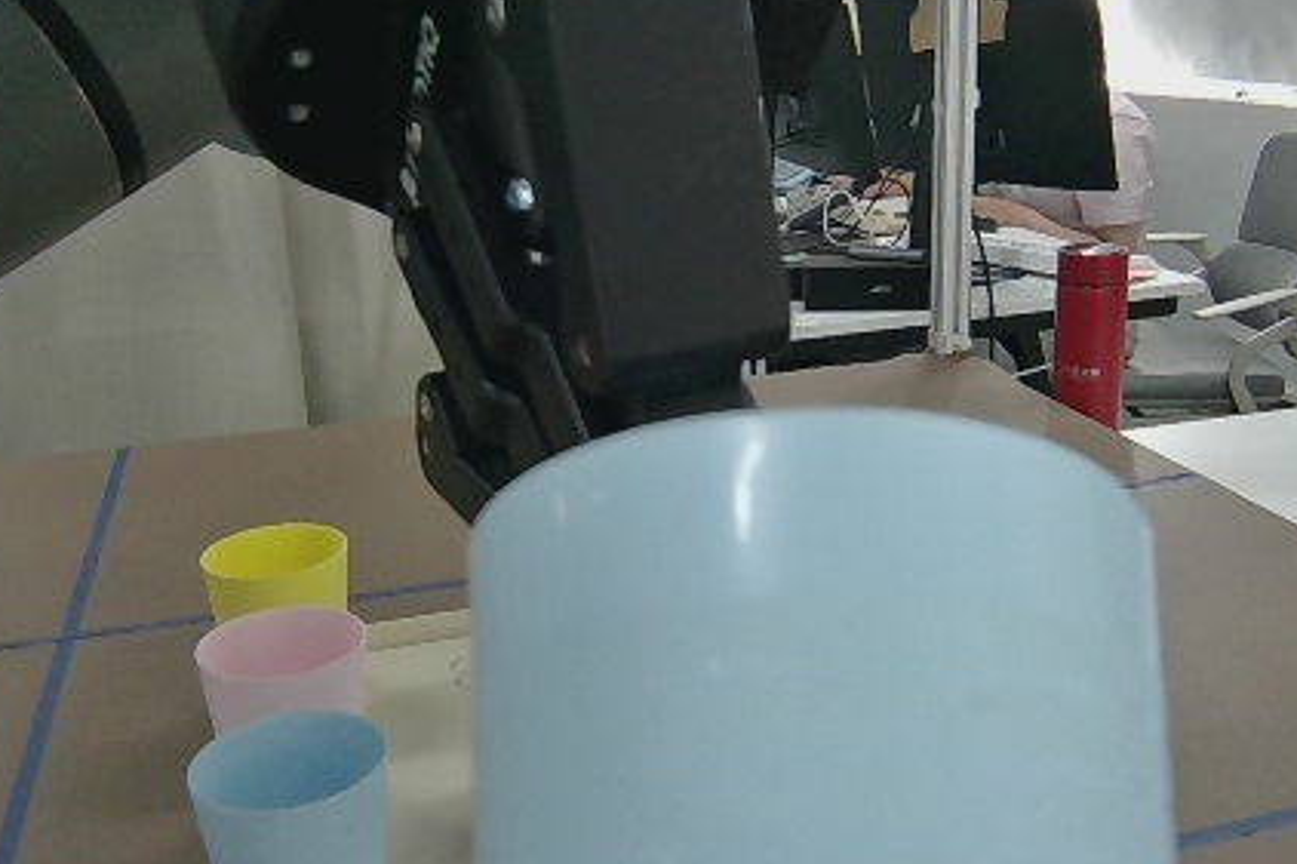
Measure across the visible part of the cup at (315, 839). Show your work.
True span ≈ 6.7 cm
Opposite edges: (204, 839), (385, 839)
Span in pixels = 385 - 204 = 181 px
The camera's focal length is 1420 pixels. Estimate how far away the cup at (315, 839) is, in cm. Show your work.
Depth = focal length · true span / span in pixels = 1420 · 6.7 / 181 = 52.6 cm
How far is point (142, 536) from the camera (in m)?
1.02
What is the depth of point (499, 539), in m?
0.15
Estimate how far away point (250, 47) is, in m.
0.25
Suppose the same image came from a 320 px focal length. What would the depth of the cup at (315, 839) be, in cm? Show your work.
Depth = focal length · true span / span in pixels = 320 · 6.7 / 181 = 11.8 cm
